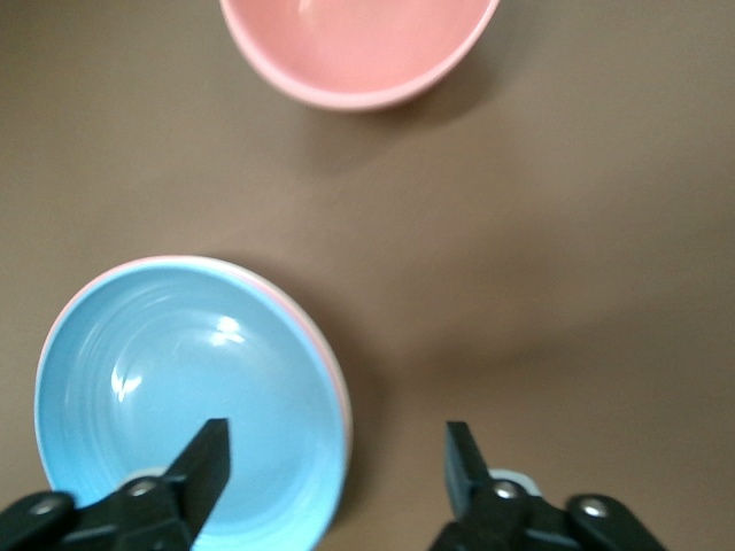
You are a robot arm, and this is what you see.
The picture puts the spot at pixel (671, 123) at a depth of 23.0 cm.
The vector from the blue plate at (185, 402) to the spot at pixel (5, 292) has a length of 16.5 cm.
The estimated depth of the blue plate at (185, 402) from the camera is 28.4 cm.
As far as I can tell, the spot at pixel (625, 424) is 24.8 cm from the camera.
Looking at the spot at pixel (340, 431) and the spot at pixel (75, 145), the one further back is the spot at pixel (75, 145).
The depth of the spot at pixel (5, 292) is 31.8 cm.
Relative to the camera, the spot at pixel (702, 242) sits at a depth of 23.2 cm.
